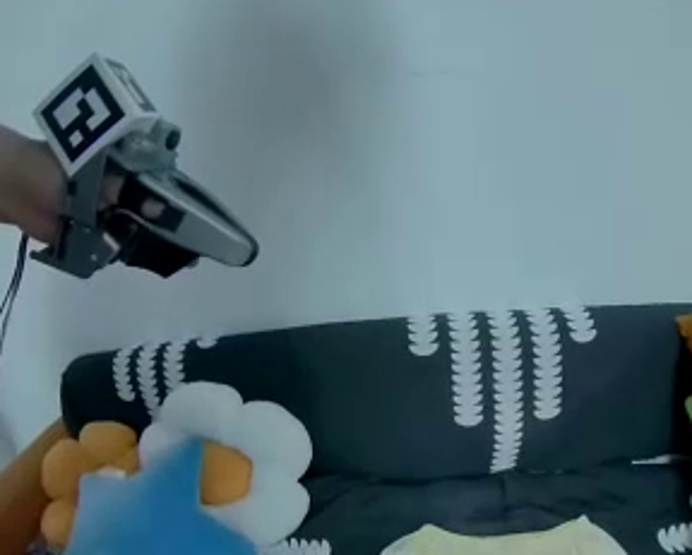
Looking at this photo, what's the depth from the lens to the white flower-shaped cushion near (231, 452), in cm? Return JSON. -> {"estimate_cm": 55.7}
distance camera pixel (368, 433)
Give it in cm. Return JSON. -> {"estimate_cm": 57.6}
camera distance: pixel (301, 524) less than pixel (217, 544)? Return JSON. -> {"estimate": false}
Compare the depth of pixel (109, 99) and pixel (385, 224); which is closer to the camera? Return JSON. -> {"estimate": "pixel (109, 99)"}
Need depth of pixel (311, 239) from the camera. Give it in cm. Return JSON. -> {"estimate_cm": 62.0}
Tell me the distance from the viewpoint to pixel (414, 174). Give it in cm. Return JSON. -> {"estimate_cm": 57.3}
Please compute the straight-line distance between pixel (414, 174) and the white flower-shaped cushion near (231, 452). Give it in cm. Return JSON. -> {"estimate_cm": 54.5}
